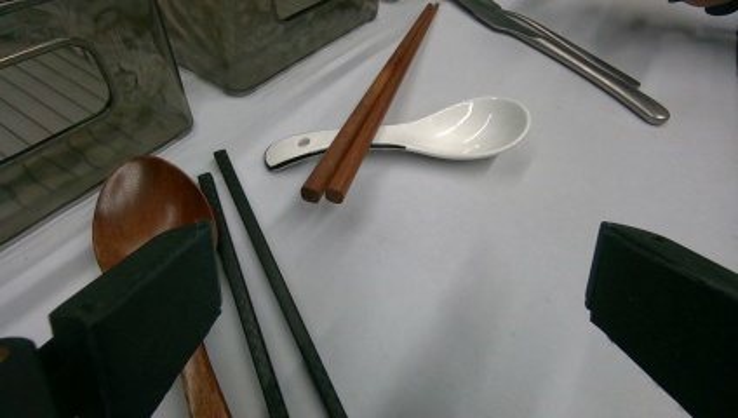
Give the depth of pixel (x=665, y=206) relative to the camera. 19.8 centimeters
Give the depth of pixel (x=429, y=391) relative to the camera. 12.9 centimeters
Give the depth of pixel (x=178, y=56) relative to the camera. 22.2 centimeters
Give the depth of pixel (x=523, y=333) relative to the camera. 14.5 centimeters
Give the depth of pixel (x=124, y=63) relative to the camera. 14.9 centimeters
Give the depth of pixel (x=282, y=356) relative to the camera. 13.1 centimeters
